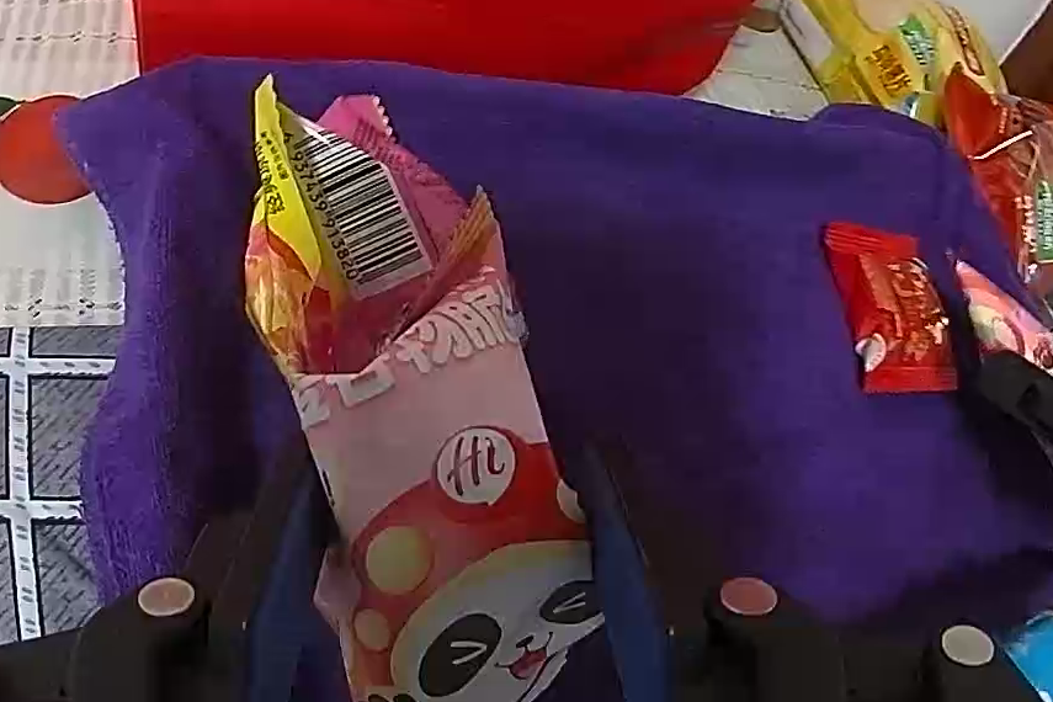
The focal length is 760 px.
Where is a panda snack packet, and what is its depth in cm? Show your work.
Location: (456, 597)
Edge pixels: (317, 462), (536, 400)
Size in the image = √((536 - 317)² + (462 - 400)²) = 228 px
Real size ≈ 3.3 cm
Distance from the camera = focal length × real size / size in the image = 760 × 3.3 / 228 = 11.0 cm
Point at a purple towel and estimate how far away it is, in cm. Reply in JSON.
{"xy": [661, 230], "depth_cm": 26.4}
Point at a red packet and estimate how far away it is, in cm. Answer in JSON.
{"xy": [900, 330], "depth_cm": 25.3}
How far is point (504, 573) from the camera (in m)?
0.102
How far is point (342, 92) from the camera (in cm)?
22.3
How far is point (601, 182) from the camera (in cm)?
26.0
